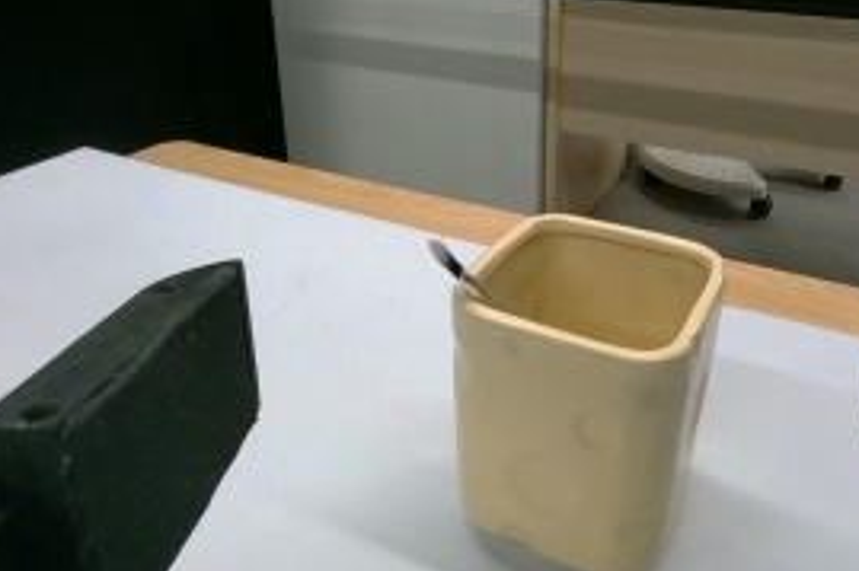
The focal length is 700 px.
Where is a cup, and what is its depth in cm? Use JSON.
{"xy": [582, 362], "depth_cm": 20.6}
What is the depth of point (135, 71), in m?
1.542
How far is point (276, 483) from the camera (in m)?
0.298
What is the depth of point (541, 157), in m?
1.634
